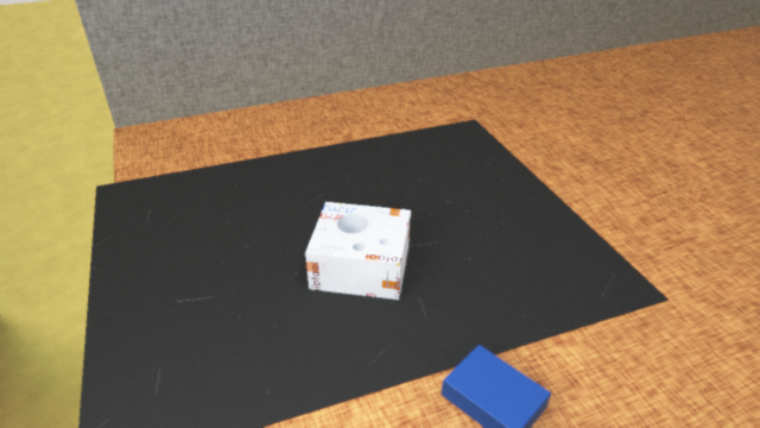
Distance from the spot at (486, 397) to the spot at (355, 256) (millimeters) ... 164 millimetres
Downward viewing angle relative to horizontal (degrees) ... 37°
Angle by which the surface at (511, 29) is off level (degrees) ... 90°
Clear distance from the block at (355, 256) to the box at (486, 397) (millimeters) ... 93 millimetres
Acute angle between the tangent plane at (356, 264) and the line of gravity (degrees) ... 1°
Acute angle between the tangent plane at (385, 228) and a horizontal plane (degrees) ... 0°
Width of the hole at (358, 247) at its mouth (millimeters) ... 12 millimetres
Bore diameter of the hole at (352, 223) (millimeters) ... 31 millimetres
